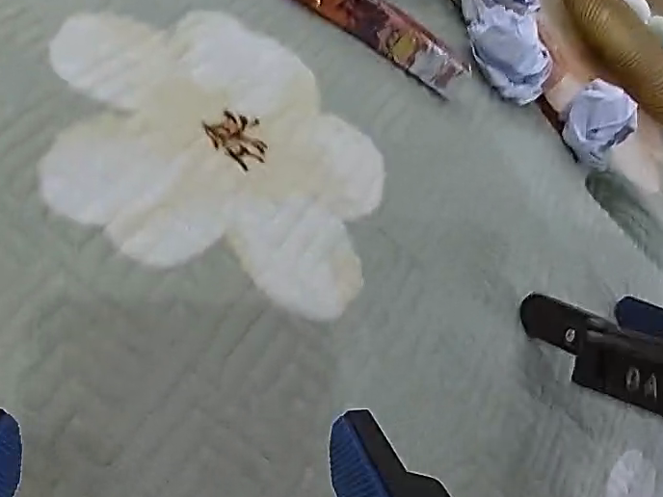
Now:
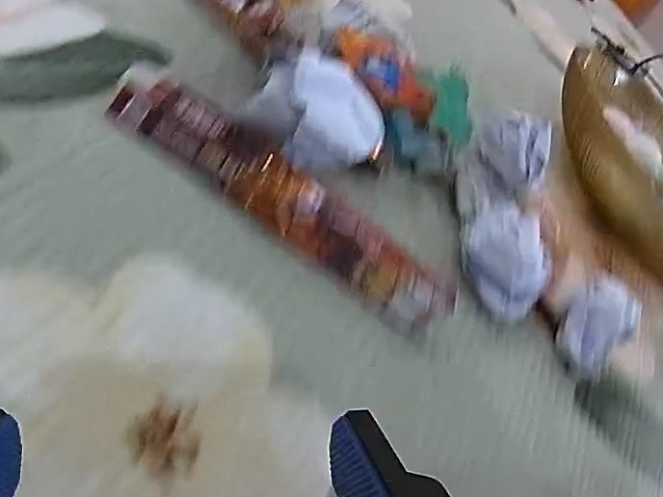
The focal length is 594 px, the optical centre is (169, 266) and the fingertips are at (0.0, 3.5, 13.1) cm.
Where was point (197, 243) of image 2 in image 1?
[245, 7]
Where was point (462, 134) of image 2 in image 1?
out of view
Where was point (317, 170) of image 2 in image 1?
out of view
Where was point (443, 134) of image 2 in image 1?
out of view
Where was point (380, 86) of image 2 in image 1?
out of view
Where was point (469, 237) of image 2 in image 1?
[475, 30]
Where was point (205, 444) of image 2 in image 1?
[271, 145]
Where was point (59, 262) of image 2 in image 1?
[131, 11]
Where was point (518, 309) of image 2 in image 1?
[526, 92]
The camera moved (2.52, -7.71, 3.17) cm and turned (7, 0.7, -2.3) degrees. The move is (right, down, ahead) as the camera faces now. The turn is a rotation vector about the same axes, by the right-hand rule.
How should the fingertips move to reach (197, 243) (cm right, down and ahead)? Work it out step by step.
In image 1: (245, 7)
Lens distortion: too large to triangulate
Depth by eye: about 23.4 cm
Right of the camera = (x - centre x) * depth / focal length = (197 - 169) * 23.4 / 594 = 1.1 cm
Down from the camera = (y - centre y) * depth / focal length = (243 - 266) * 23.4 / 594 = -0.9 cm
Offset = (right, down, depth) - fingertips = (1.1, -0.9, 23.4) - (0.0, 3.5, 13.1) = (1.1, -4.4, 10.3) cm
Between the fingers? no
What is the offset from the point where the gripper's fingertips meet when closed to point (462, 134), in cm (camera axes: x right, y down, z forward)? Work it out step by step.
In image 1: out of view, so can't triangulate
Depth by eye: about 29.1 cm
Right of the camera: about 16.0 cm
Down from the camera: about -7.2 cm
Offset = (right, down, depth) - fingertips = (16.0, -7.2, 29.1) - (0.0, 3.5, 13.1) = (16.0, -10.7, 16.0) cm
Between the fingers? no
